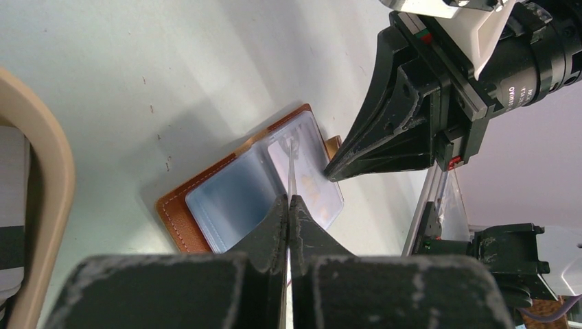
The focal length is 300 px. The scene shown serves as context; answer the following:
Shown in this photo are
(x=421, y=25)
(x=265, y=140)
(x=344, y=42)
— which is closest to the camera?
(x=421, y=25)

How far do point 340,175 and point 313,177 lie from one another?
22 mm

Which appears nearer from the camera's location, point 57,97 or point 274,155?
point 57,97

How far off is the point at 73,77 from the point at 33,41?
1.8 cm

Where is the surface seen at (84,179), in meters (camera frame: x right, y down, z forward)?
(-0.092, 0.006, 0.129)

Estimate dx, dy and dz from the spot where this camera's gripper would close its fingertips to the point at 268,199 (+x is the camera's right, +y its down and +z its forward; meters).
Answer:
(-0.015, 0.006, 0.052)

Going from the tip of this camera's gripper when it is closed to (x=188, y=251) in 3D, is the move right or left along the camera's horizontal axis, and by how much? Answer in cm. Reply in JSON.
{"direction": "left", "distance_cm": 5.4}

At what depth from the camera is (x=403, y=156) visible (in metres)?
0.212

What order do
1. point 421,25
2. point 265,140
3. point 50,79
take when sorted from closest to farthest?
point 50,79, point 421,25, point 265,140

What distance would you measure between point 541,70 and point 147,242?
223 mm

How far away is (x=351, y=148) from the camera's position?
0.214 m

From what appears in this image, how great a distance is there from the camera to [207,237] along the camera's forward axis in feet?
0.527

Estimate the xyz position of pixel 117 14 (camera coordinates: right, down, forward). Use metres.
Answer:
(-0.087, -0.075, 0.145)

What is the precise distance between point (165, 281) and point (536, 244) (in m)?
0.433

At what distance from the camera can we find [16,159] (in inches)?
3.73

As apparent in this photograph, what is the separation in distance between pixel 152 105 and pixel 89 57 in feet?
0.109

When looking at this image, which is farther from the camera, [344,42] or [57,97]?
[344,42]

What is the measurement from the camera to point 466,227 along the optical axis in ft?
2.335

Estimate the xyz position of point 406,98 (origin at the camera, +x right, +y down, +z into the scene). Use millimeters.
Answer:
(61, -36, 156)

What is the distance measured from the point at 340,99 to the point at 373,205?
0.421 feet

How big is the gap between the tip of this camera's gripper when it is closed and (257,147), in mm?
62

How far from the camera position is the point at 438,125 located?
6.80 inches

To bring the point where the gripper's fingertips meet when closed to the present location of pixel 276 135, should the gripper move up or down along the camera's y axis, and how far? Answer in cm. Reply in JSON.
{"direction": "up", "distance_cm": 3.9}

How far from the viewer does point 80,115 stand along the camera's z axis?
0.130 metres

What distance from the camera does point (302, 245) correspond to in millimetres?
83

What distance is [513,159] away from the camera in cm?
60.3

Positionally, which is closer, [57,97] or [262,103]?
[57,97]
